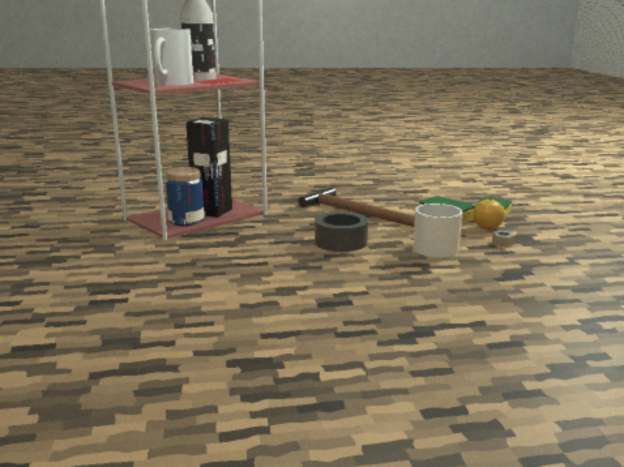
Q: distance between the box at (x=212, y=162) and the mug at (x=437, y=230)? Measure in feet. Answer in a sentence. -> Measured point to point, the box at (x=212, y=162) and the mug at (x=437, y=230) are 1.7 feet apart.
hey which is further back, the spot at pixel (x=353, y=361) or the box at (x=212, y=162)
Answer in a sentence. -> Comparing how far the spot at pixel (x=353, y=361) and the box at (x=212, y=162) are from the camera, the farther is the box at (x=212, y=162).
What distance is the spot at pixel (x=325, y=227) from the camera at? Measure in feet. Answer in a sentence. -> From the lens, the spot at pixel (x=325, y=227) is about 4.2 feet away.
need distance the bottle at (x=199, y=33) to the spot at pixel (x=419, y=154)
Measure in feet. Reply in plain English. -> Straight-line distance, the bottle at (x=199, y=33) to the spot at pixel (x=419, y=154): 3.0 feet.
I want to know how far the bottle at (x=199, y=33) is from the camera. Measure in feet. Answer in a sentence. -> The bottle at (x=199, y=33) has a depth from the camera of 4.6 feet.
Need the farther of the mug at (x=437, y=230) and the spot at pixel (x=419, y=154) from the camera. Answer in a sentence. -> Between the mug at (x=437, y=230) and the spot at pixel (x=419, y=154), the one lying at greater depth is the spot at pixel (x=419, y=154).
